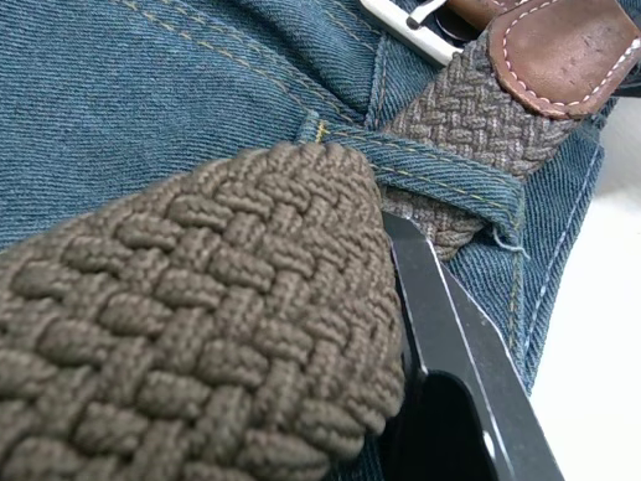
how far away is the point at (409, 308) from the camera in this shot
6.5cm
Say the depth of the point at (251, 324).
5.2cm
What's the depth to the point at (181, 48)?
10.0cm
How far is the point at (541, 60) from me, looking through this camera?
10.8cm
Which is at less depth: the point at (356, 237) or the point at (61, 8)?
The point at (356, 237)
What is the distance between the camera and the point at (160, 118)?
9.5cm
